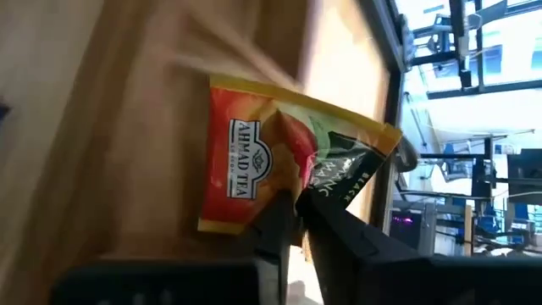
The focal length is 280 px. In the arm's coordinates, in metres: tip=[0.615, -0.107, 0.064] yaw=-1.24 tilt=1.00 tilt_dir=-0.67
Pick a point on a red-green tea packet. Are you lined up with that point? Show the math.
Red-green tea packet: at (254, 161)
Going straight down, the gripper lands at: (301, 200)
Error right in the picture ≈ -0.014 m
Error up in the picture ≈ 0.015 m
Picture right, in the arm's axes = (cos(yaw), sin(yaw)) = (cos(-1.24), sin(-1.24)) = (0.325, -0.946)
Picture up, in the arm's axes = (-sin(yaw), cos(yaw)) = (0.946, 0.325)
Move = error right · picture right + error up · picture up = -0.014 · (0.325, -0.946) + 0.015 · (0.946, 0.325) = (0.010, 0.018) m
Goal = tip + move = (0.615, -0.107) + (0.010, 0.018) = (0.625, -0.089) m
Length of the move = √(0.010² + 0.018²) = 0.021 m
Lined up (within 0.02 m)? 0.021 ≥ 0.02, so no
